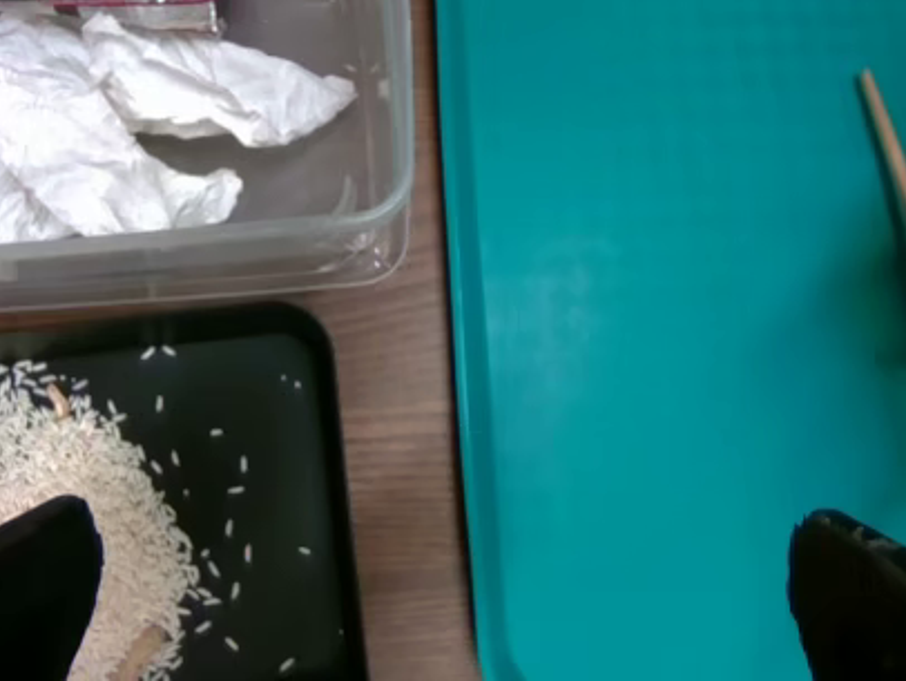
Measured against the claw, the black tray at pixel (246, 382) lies left.
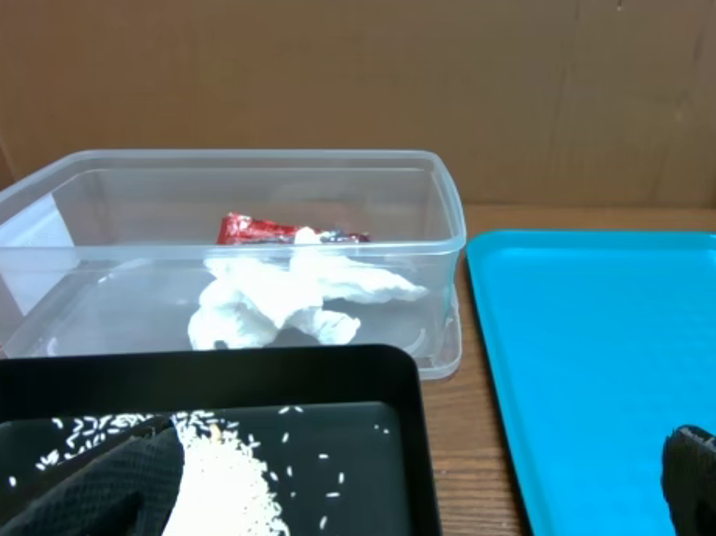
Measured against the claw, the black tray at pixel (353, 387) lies left.
